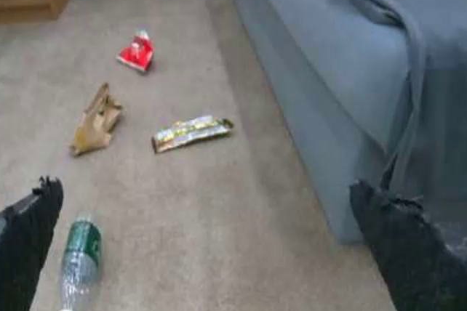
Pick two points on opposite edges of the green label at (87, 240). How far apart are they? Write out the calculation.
Physical size ≈ 5.6 cm
Opposite edges: (69, 233), (101, 247)
Apparent size = √((101 - 69)² + (247 - 233)²) = 35 px
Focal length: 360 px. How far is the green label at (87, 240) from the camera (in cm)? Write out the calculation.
Distance = focal length × physical size / apparent size = 360 × 5.6 / 35 = 57.6 cm
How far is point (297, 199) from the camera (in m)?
0.74
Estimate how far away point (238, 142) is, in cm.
88.1
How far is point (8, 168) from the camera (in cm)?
84.5
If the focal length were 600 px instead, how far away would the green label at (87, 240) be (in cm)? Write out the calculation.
Distance = focal length × physical size / apparent size = 600 × 5.6 / 35 = 96.0 cm
